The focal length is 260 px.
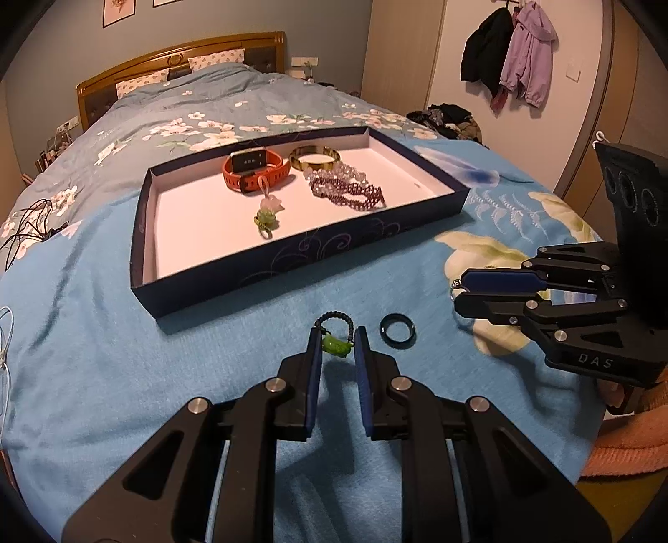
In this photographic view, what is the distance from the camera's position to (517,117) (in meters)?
1.071

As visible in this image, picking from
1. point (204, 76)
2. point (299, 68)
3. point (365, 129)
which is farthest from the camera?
point (299, 68)

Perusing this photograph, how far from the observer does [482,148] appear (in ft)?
1.502

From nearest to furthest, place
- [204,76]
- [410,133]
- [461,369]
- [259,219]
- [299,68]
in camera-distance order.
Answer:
1. [461,369]
2. [259,219]
3. [410,133]
4. [204,76]
5. [299,68]

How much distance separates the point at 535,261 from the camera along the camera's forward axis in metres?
0.138

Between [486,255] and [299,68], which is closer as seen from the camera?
[486,255]

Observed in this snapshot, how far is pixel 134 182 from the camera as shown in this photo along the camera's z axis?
1.128 ft

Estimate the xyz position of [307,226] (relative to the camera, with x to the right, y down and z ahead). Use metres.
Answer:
(-0.024, -0.036, 0.210)

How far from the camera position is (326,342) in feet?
0.396

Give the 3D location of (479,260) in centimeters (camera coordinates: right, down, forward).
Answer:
(12.5, -0.8, 20.2)

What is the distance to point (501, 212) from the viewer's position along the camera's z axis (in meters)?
0.269

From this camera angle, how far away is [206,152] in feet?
0.798

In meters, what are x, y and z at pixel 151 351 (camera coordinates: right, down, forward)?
(-0.114, 0.050, 0.122)

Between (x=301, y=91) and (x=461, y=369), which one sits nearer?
(x=461, y=369)

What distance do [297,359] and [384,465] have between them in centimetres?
7.2

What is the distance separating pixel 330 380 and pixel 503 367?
0.115 m

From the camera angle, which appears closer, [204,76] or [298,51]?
[204,76]

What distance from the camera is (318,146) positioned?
305 mm

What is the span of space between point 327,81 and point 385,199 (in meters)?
2.486

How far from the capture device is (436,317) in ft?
0.528

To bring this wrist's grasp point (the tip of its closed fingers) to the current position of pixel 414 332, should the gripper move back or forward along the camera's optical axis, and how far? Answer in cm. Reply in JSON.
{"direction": "forward", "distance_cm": 2.2}

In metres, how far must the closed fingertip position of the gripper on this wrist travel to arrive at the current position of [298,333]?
0.027

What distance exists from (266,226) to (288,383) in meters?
0.146

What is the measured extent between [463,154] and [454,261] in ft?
1.011

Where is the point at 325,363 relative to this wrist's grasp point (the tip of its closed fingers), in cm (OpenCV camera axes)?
(-0.6, 1.6, 0.4)

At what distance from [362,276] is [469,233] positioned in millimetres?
130

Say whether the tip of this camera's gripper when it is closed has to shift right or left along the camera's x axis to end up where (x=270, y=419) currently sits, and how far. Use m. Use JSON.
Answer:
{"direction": "left", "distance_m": 0.020}
